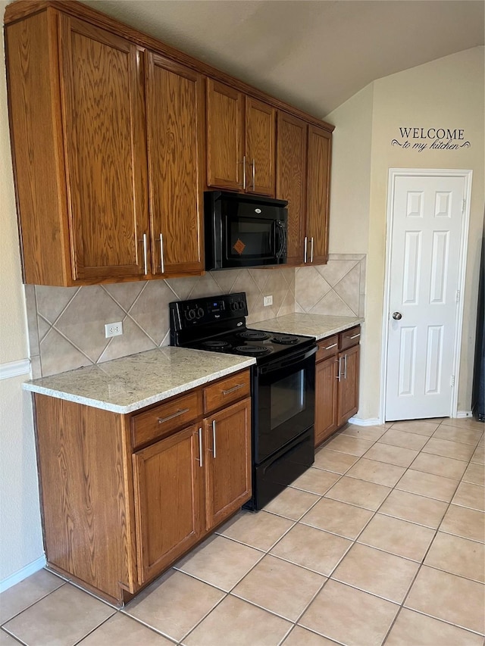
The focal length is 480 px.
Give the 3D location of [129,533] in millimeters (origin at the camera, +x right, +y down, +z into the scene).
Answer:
(-445, 832, 1913)

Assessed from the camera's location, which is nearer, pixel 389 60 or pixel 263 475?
pixel 263 475

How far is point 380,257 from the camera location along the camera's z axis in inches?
151

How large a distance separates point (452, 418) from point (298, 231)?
2.10 m

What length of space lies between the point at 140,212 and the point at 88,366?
793 mm

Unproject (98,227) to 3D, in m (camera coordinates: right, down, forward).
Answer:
(-0.60, -0.40, 2.01)

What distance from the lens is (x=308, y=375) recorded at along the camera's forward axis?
3.09m

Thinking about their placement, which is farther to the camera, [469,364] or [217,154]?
[469,364]

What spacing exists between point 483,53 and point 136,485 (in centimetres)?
381

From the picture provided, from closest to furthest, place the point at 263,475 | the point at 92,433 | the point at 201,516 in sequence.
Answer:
1. the point at 92,433
2. the point at 201,516
3. the point at 263,475

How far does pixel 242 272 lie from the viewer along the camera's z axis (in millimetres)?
3482

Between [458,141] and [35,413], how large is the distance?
3511mm

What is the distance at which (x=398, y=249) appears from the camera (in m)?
3.83

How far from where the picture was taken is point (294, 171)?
3398mm

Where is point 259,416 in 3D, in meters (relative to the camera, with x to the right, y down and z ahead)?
(0.09, 0.51, 2.62)

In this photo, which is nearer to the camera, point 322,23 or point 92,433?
point 92,433

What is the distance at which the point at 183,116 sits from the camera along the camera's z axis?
94.1 inches

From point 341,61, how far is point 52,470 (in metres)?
2.98

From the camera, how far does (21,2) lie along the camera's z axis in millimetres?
1828

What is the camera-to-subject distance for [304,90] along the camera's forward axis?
3.38 meters

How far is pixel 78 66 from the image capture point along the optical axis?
1868mm

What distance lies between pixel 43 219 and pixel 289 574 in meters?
1.90

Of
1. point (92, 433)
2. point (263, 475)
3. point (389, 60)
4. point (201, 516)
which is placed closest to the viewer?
point (92, 433)
